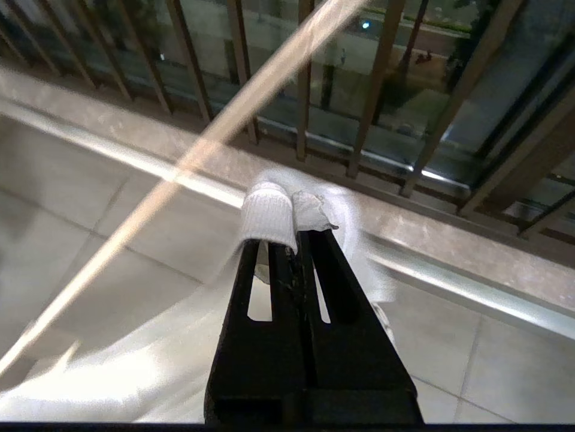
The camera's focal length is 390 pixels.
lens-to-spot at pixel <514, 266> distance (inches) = 35.5
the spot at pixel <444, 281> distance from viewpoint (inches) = 42.4
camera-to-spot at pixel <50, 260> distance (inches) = 47.7
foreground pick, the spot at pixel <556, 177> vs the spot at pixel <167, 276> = spot at pixel <556, 177>
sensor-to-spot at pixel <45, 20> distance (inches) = 39.5
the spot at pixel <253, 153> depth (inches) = 40.7
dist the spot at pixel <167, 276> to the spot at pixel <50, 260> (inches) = 16.5
